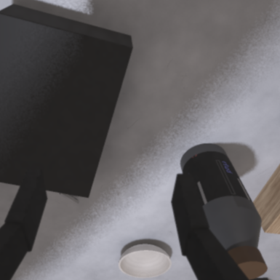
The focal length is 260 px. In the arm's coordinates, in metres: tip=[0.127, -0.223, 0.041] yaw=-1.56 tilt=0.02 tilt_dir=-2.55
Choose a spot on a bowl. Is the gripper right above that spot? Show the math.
Bowl: at (145, 261)
Going straight down, the gripper lands at: (113, 78)
Error right in the image ≈ 0.059 m
Error up in the image ≈ -0.352 m
Image right, in the arm's axes = (cos(yaw), sin(yaw)) = (cos(-1.56), sin(-1.56)) = (0.011, -1.000)
Image up, in the arm's axes = (-sin(yaw), cos(yaw)) = (1.000, 0.011)
Move = error right × image right + error up × image up = 0.059 × (0.011, -1.000) + (-0.352) × (1.000, 0.011) = (-0.351, -0.063) m
Goal = tip + move = (0.127, -0.223) + (-0.351, -0.063) = (-0.224, -0.286) m
Length of the move = √((-0.351)² + (-0.063)²) = 0.357 m
Lined up (within 0.02 m)? 0.357 ≥ 0.02, so no
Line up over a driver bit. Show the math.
Driver bit: at (70, 198)
Going straight down, the gripper lands at: (113, 78)
Error right in the image ≈ -0.058 m
Error up in the image ≈ -0.190 m
Image right, in the arm's axes = (cos(yaw), sin(yaw)) = (cos(-1.56), sin(-1.56)) = (0.011, -1.000)
Image up, in the arm's axes = (-sin(yaw), cos(yaw)) = (1.000, 0.011)
Move = error right × image right + error up × image up = -0.058 × (0.011, -1.000) + (-0.190) × (1.000, 0.011) = (-0.191, 0.056) m
Goal = tip + move = (0.127, -0.223) + (-0.191, 0.056) = (-0.064, -0.167) m
Length of the move = √((-0.191)² + 0.056²) = 0.199 m
Already lined up (within 0.02 m)? 0.199 ≥ 0.02, so no
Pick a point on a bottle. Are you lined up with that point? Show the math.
Bottle: at (226, 206)
Going straight down, the gripper lands at: (113, 78)
Error right in the image ≈ 0.103 m
Error up in the image ≈ -0.097 m
Image right, in the arm's axes = (cos(yaw), sin(yaw)) = (cos(-1.56), sin(-1.56)) = (0.011, -1.000)
Image up, in the arm's axes = (-sin(yaw), cos(yaw)) = (1.000, 0.011)
Move = error right × image right + error up × image up = 0.103 × (0.011, -1.000) + (-0.097) × (1.000, 0.011) = (-0.096, -0.104) m
Goal = tip + move = (0.127, -0.223) + (-0.096, -0.104) = (0.031, -0.327) m
Length of the move = √((-0.096)² + (-0.104)²) = 0.142 m
Lined up (within 0.02 m)? 0.142 ≥ 0.02, so no
